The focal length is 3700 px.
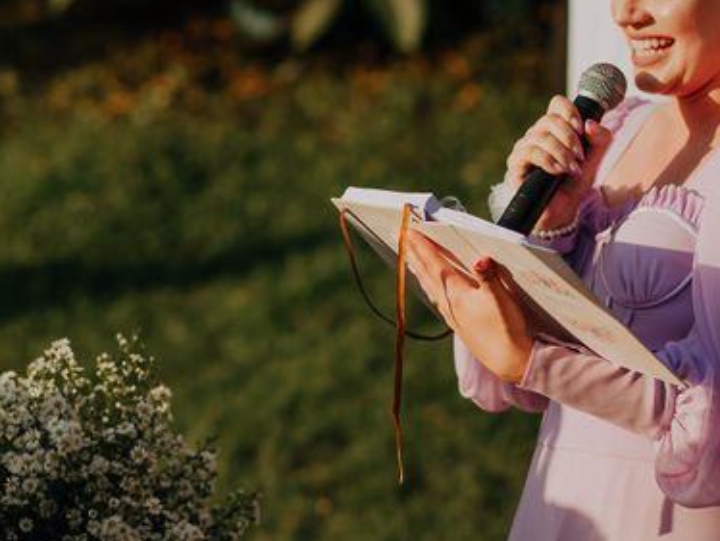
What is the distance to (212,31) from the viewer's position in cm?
1703

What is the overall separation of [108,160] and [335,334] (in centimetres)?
229

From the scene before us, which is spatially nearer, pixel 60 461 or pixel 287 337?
pixel 60 461

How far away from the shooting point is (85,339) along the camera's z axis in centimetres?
1322

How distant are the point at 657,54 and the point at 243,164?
1003cm

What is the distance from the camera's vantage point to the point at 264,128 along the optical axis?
15.3m

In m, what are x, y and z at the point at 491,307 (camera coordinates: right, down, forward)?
(0.17, 0.05, 4.77)

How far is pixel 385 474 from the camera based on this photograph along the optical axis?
1176 centimetres

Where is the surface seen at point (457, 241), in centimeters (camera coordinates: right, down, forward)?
(12, -4, 461)

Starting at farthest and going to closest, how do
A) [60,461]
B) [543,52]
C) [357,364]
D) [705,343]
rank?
1. [543,52]
2. [357,364]
3. [60,461]
4. [705,343]

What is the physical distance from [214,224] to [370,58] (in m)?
2.21

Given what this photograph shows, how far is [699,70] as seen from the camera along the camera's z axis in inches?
191

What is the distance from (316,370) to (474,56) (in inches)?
142

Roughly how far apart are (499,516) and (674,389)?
21.6ft

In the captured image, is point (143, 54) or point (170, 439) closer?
point (170, 439)

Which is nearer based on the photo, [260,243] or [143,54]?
[260,243]

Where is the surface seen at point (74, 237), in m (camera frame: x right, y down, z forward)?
(-1.10, -0.13, 14.24)

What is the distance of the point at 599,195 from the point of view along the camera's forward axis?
5.25 meters

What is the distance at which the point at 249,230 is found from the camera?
46.3 ft

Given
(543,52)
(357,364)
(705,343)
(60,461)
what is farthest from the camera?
(543,52)

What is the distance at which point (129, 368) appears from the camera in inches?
230

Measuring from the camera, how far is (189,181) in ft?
48.3

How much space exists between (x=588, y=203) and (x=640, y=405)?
556 millimetres
